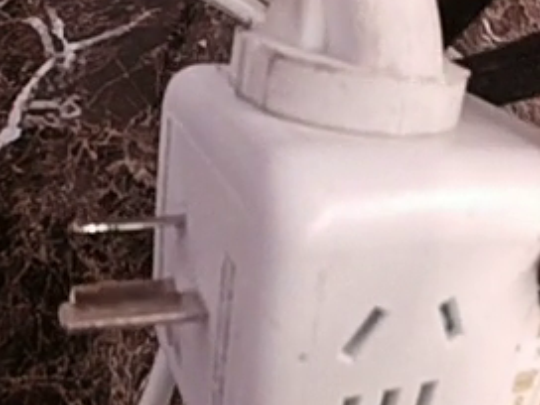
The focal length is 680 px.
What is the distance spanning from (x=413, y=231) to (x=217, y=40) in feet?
0.764

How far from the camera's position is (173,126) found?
0.102m

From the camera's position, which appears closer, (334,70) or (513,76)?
(334,70)

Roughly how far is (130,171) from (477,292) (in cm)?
19.0

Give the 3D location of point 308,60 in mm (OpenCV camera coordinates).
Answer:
(5, -18, 84)

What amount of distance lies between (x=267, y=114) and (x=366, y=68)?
0.014 meters

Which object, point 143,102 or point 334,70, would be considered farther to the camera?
point 143,102

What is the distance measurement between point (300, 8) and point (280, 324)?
0.134ft

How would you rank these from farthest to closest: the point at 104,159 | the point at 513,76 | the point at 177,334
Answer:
the point at 104,159 > the point at 513,76 > the point at 177,334

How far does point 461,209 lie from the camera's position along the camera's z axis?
8.1 cm

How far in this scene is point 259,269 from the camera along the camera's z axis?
0.256 feet

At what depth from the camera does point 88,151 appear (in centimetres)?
25.6

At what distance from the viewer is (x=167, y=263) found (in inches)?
4.17

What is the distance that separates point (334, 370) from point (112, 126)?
0.200 meters

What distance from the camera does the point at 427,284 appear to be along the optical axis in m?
0.083

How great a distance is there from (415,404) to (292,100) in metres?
0.045

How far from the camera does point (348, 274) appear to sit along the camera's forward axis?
0.078 meters

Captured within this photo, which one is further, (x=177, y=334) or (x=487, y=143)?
(x=177, y=334)

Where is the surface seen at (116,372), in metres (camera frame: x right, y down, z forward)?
(-0.053, 0.057, 0.223)

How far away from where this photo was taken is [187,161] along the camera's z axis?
0.320 ft

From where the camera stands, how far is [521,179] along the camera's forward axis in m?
0.084

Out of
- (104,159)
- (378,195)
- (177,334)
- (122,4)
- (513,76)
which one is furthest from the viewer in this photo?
(122,4)

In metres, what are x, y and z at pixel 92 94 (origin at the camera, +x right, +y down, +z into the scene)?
(-0.071, -0.044, 0.267)
